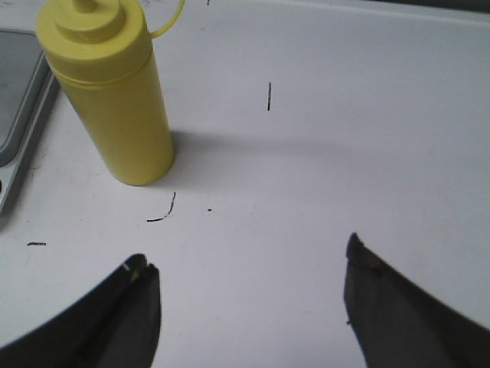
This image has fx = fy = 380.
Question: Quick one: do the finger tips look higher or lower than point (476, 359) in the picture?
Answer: The finger tips are higher in the picture.

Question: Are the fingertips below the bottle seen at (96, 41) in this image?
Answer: Yes.

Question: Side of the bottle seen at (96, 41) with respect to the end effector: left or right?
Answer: Left!

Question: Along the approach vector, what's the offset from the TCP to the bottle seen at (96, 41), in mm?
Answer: About 125 mm, forward only.

